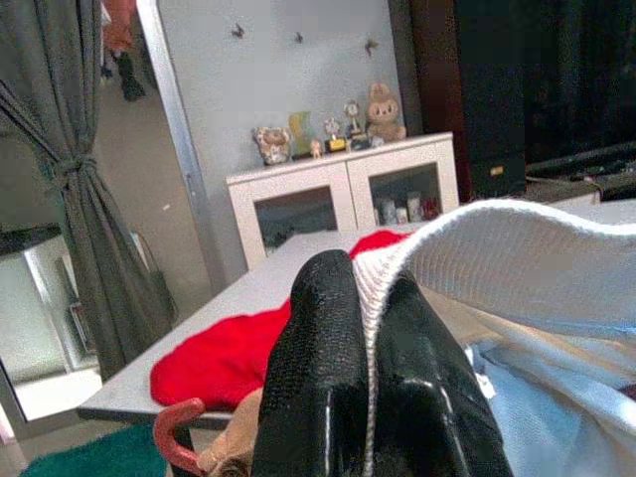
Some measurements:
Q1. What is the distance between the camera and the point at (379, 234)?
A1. 88.7 cm

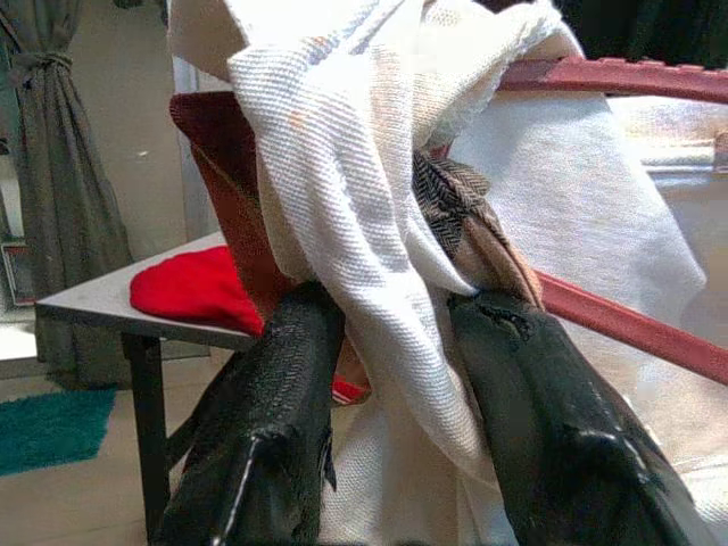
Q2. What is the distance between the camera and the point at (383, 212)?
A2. 7.3 cm

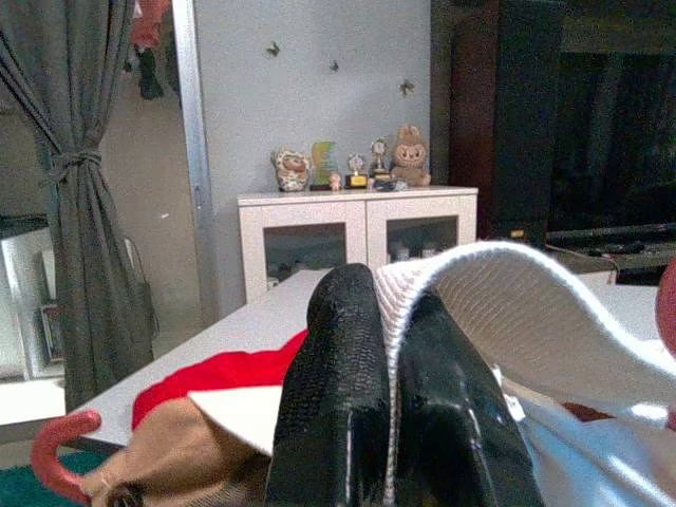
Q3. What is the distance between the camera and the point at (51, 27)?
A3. 114.2 cm

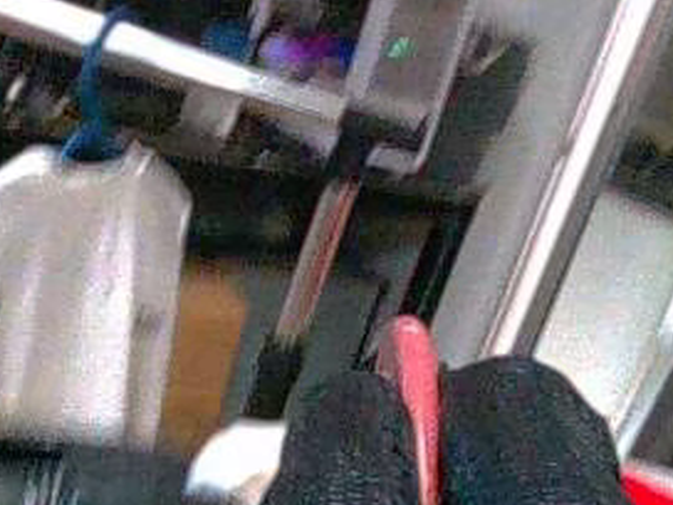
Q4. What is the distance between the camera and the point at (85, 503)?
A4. 26.3 cm

